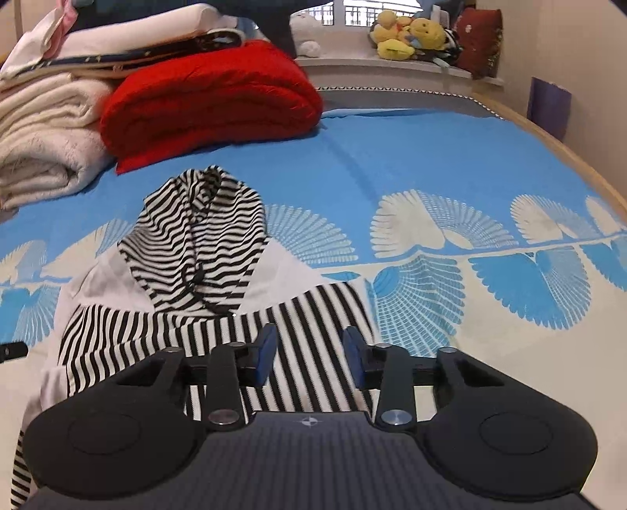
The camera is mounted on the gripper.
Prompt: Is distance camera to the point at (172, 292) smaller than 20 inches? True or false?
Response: True.

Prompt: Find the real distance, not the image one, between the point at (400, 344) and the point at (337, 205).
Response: 10.5 inches.

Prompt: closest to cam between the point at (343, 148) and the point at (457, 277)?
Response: The point at (457, 277).

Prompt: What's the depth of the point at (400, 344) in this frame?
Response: 11.9 inches.

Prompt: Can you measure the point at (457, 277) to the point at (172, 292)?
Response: 14.9 inches.

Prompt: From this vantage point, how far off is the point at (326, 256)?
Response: 15.8 inches.

